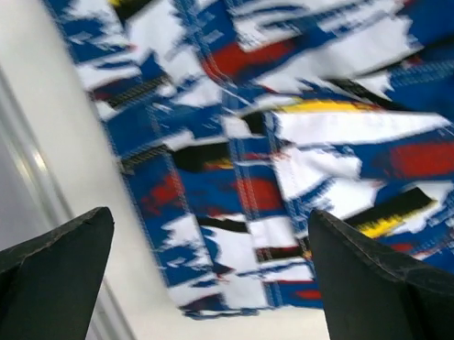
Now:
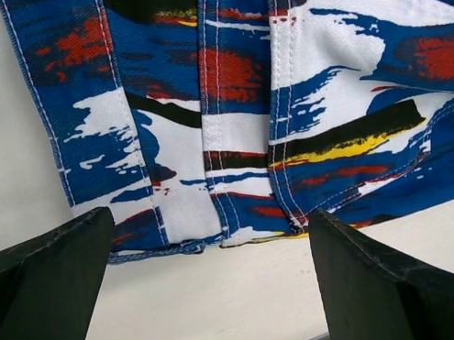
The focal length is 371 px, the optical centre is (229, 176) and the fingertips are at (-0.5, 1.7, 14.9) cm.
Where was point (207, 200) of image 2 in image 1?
[260, 287]
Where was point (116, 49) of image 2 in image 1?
[186, 190]
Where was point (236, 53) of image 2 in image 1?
[261, 180]
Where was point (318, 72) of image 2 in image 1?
[319, 184]
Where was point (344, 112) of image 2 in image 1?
[352, 206]
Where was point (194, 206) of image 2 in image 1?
[250, 292]
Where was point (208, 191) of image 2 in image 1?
[262, 279]
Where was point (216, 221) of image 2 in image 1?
[269, 301]
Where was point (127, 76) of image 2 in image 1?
[195, 205]
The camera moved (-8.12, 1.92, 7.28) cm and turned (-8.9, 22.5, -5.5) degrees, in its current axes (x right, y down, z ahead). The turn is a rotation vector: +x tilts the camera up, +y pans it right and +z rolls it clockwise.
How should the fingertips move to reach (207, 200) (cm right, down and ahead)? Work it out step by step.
In image 1: (260, 287)
Lens distortion: small
Without the rotation = (260, 287) rotated by (8.9, -22.5, 5.5) degrees = (103, 225)
Disparity in x = 103 - 207 = -104 px
Pixels from centre = 103 - 229 = -126 px
Depth = (focal length * move right - pixels from centre * move ahead) / disparity = (371 * (-8.12) - (-126) * 7.28) / (-104) = (-3012.52 - (-917.28)) / (-104) = -2095.24 / (-104) = 20.1 cm
Right of the camera = (x - centre x) * depth / focal length = (207 - 229) * 20.1 / 371 = -1.2 cm
Down from the camera = (y - centre y) * depth / focal length = (200 - 176) * 20.1 / 371 = 1.3 cm
Offset = (right, down, depth) - fingertips = (-1.2, 1.3, 20.1) - (-0.5, 1.7, 14.9) = (-0.7, -0.4, 5.2) cm
Between the fingers? no
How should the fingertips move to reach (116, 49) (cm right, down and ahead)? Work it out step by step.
In image 1: (186, 190)
Lens distortion: small
Without the rotation = (186, 190) rotated by (8.9, -22.5, 5.5) degrees = (23, 117)
Disparity in x = 23 - 116 = -93 px
Pixels from centre = 23 - 229 = -206 px
Depth = (focal length * move right - pixels from centre * move ahead) / disparity = (371 * (-8.12) - (-206) * 7.28) / (-93) = (-3012.52 - (-1499.68)) / (-93) = -1512.84 / (-93) = 16.3 cm
Right of the camera = (x - centre x) * depth / focal length = (116 - 229) * 16.3 / 371 = -5.0 cm
Down from the camera = (y - centre y) * depth / focal length = (49 - 176) * 16.3 / 371 = -5.6 cm
Offset = (right, down, depth) - fingertips = (-5.0, -5.6, 16.3) - (-0.5, 1.7, 14.9) = (-4.5, -7.3, 1.4) cm
Between the fingers? no
